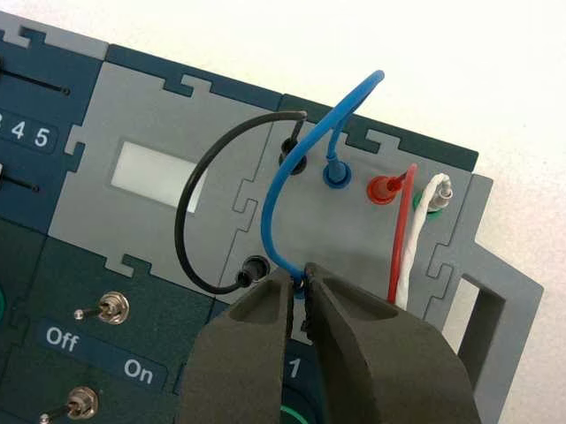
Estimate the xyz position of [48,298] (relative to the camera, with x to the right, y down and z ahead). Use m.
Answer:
(-0.127, 0.047, 0.200)

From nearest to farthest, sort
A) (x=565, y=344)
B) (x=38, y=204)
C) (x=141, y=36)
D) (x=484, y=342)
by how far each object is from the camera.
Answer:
(x=484, y=342) → (x=38, y=204) → (x=565, y=344) → (x=141, y=36)

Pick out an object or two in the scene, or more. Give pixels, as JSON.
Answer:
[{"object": "blue wire", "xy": [285, 169]}]

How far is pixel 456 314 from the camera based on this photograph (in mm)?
229

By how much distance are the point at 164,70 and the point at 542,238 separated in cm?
26.3

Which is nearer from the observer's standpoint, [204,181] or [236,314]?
[236,314]

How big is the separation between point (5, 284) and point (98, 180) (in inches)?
3.10

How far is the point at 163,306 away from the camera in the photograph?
0.194 meters

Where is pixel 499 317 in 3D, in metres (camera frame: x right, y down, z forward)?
(0.101, 0.050, 0.177)

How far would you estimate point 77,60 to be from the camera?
0.660ft

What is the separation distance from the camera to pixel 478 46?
0.262 m

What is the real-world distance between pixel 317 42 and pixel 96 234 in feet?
0.652

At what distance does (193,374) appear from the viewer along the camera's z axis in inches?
2.76

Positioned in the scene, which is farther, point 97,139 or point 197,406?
point 97,139

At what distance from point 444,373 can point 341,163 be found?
121 mm

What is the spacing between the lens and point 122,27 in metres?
0.289

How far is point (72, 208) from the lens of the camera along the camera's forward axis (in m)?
0.200

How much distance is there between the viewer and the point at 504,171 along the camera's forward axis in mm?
260
